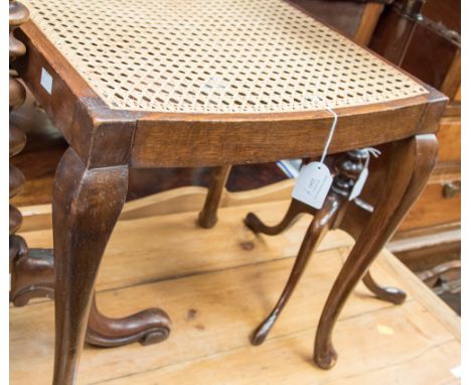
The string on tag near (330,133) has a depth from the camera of 104 cm.
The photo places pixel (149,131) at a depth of 92 cm.
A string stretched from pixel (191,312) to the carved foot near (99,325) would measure 19 cm.
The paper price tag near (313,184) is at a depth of 113 cm.
